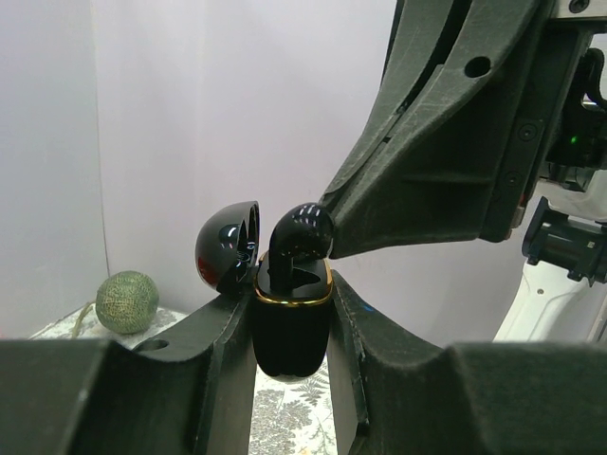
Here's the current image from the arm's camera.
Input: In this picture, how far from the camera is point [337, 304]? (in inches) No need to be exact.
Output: Its depth is about 4 in.
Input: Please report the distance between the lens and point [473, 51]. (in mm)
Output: Maybe 126 mm.
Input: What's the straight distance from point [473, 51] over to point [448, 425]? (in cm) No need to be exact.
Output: Close to 13 cm.
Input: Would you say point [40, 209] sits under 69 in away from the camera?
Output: yep
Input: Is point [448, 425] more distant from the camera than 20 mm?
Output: yep
